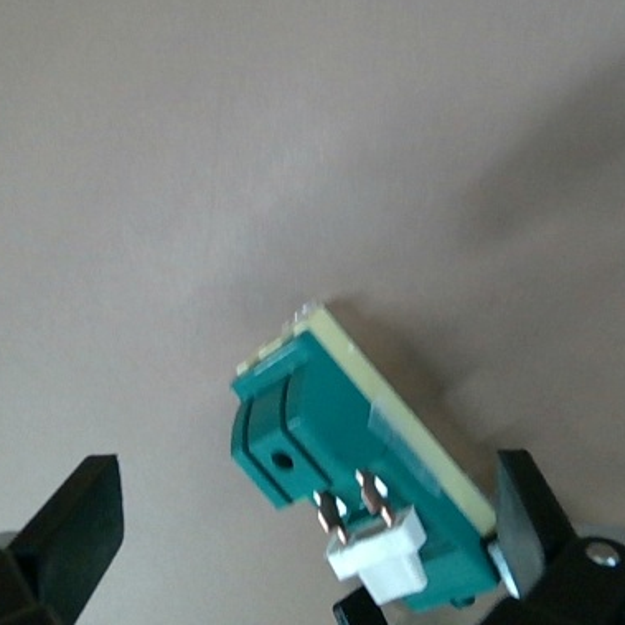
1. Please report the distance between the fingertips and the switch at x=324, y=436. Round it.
The distance separating the switch at x=324, y=436 from the fingertips is 5 cm.
